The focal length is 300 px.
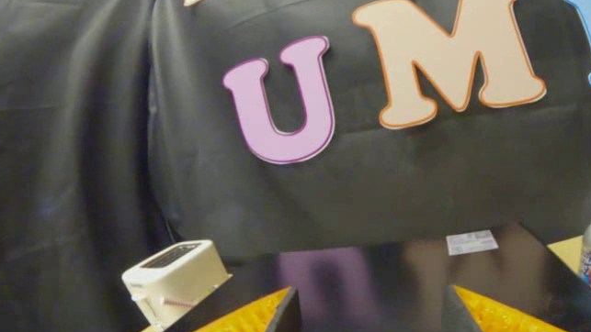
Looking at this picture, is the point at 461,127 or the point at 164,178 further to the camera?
the point at 164,178

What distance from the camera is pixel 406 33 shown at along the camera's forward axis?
0.520m

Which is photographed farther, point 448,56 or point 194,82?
point 194,82

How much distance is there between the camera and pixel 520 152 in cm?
46.9

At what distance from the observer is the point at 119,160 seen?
2.540 ft

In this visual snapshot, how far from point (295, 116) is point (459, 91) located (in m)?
0.361

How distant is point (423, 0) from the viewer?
1.628 feet

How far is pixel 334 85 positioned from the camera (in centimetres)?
61.3

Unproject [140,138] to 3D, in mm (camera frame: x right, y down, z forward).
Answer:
(-492, -98, 846)

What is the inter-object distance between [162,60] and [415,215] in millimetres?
902

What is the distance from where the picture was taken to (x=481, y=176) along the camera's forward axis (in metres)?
0.514

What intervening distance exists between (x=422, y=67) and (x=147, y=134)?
0.808m

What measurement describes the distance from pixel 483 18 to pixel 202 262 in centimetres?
78.9

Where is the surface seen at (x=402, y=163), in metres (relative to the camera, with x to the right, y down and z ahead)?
(0.214, -0.006, 0.580)

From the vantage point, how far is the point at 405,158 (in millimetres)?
575

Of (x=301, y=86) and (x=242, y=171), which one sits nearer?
(x=301, y=86)

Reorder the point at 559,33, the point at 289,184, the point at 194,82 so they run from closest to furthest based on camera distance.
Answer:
the point at 559,33 < the point at 289,184 < the point at 194,82

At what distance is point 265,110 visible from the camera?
712mm

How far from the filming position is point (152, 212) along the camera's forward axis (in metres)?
0.855

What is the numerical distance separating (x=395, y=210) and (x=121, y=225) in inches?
29.13

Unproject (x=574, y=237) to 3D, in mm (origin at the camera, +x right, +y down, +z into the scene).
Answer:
(606, 188, 435)

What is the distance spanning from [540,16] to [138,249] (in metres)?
1.209

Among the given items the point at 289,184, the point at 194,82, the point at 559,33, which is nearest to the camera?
the point at 559,33
